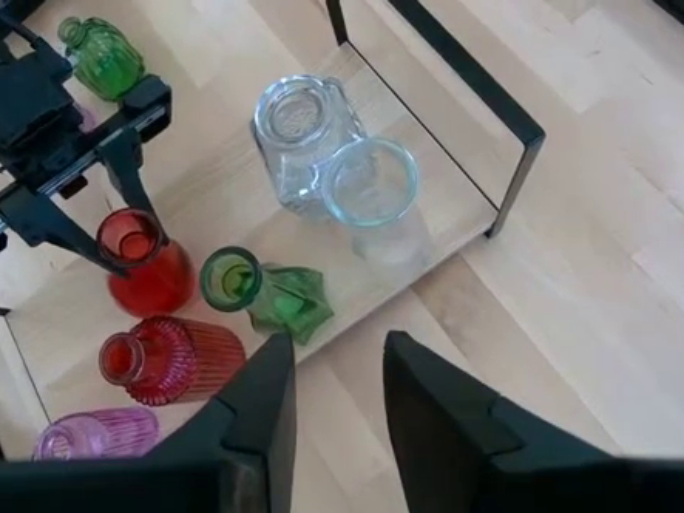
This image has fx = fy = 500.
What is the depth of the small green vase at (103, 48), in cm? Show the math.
Physical size ≈ 6.4 cm
Opposite edges: (74, 75), (121, 33)
Size in the image = √((121 - 74)² + (75 - 33)²) = 63 px
Distance from the camera = focal length × physical size / size in the image = 500 × 6.4 / 63 = 50.8 cm
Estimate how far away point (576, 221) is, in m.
0.381
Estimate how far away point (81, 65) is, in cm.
49.8
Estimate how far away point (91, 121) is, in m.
0.539
